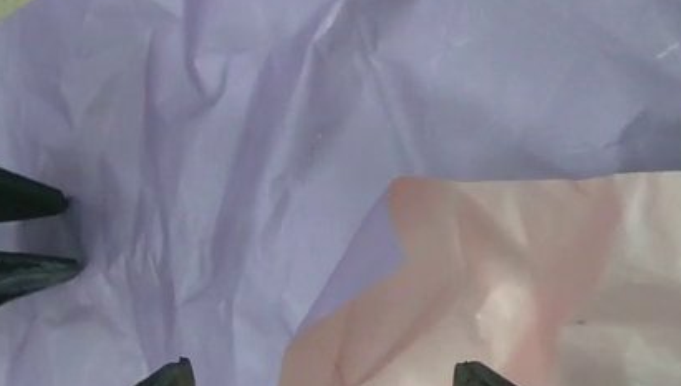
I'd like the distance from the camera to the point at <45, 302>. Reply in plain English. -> In this image, the depth of the point at <45, 302> is roughly 11.9 inches.
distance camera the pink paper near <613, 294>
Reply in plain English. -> The estimated depth of the pink paper near <613, 294> from the camera is 6.6 inches.
